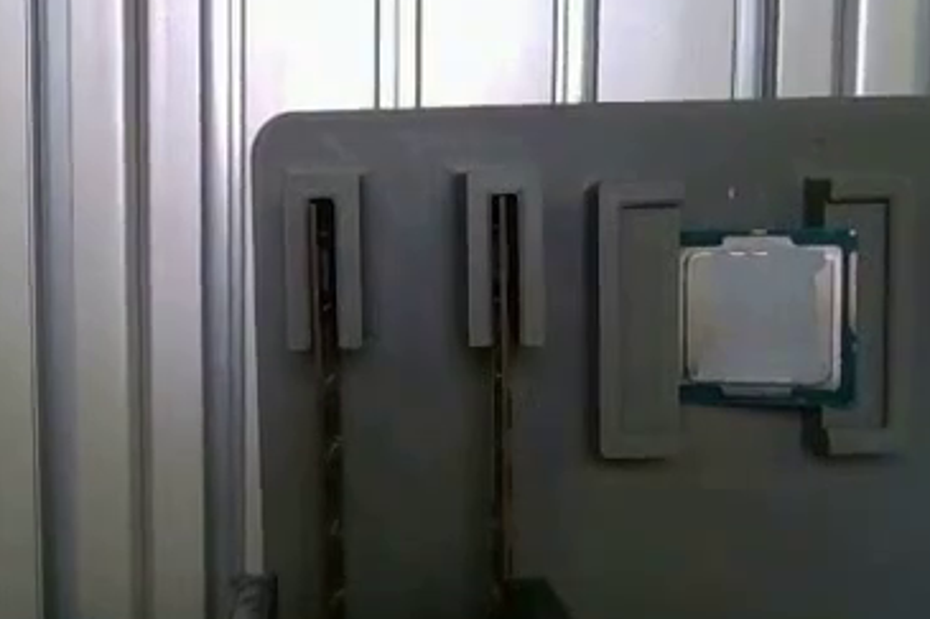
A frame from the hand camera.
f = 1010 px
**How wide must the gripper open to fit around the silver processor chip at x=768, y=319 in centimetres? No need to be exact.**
It measures about 3 cm.

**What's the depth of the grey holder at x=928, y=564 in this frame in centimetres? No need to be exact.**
Roughly 22 cm from the viewpoint.

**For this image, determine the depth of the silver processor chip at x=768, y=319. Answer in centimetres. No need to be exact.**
Roughly 21 cm.

